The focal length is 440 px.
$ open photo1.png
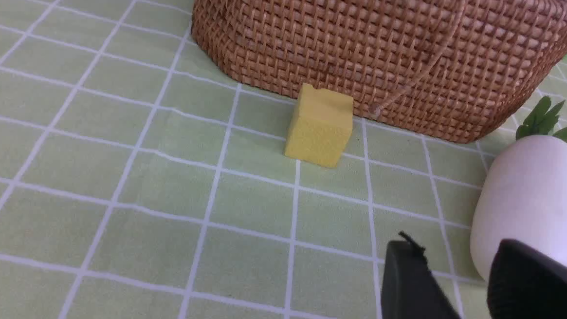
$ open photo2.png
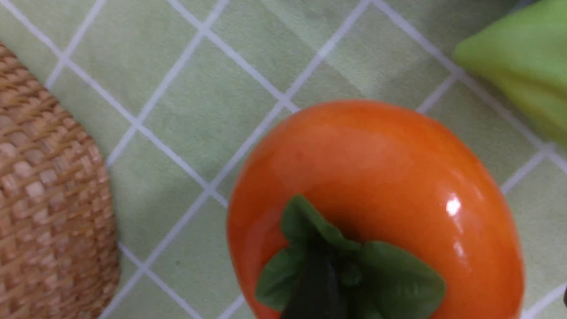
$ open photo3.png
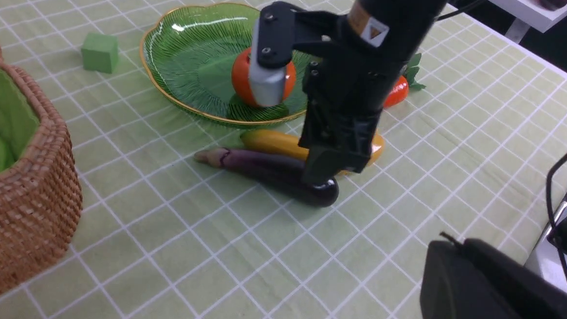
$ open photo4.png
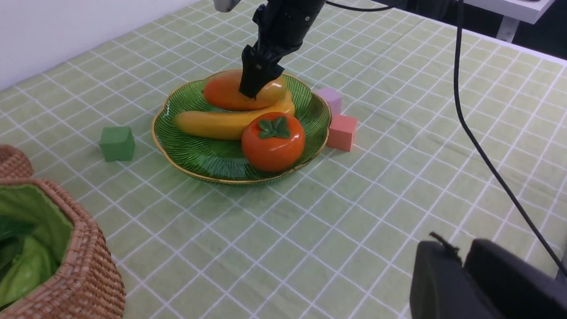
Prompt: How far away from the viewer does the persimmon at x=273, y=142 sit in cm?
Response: Roughly 58.7 centimeters from the viewpoint.

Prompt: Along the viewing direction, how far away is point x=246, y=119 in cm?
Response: It's 64.5 centimeters away.

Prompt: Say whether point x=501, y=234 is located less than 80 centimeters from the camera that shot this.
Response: yes

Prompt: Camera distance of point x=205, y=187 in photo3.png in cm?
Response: 50.3 centimeters or so.

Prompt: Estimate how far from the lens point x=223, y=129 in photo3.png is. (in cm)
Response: Approximately 57.1 centimeters.

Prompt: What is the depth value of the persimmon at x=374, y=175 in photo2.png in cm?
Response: About 10.2 centimeters.

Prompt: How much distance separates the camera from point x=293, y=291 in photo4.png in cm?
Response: Roughly 48.7 centimeters from the viewpoint.

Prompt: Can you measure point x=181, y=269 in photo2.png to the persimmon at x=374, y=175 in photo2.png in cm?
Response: Straight line: 11.1 centimeters.

